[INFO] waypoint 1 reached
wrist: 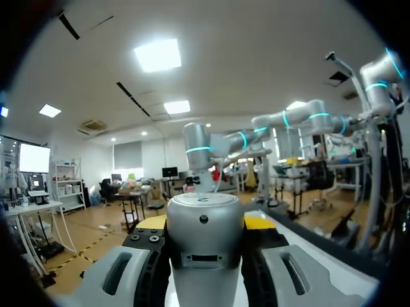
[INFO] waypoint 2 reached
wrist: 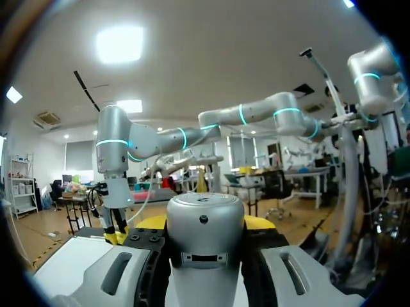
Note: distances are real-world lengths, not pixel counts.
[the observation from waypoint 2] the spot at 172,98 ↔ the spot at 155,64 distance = 1.18 m
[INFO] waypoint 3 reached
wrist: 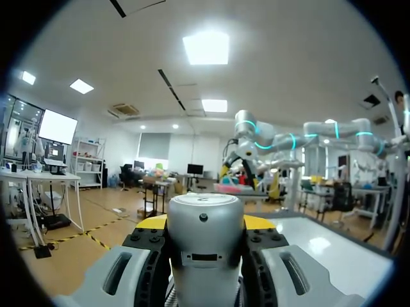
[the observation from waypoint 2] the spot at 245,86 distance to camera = 2.51 m
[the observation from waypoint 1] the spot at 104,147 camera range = 4.59 m
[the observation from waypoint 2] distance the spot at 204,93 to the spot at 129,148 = 2.76 m
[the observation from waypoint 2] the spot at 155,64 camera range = 1.63 m
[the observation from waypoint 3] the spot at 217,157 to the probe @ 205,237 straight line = 4.76 m
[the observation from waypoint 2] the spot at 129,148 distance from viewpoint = 0.34 m
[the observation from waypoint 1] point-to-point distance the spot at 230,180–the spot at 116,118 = 4.12 m
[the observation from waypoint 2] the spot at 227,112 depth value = 0.62 m
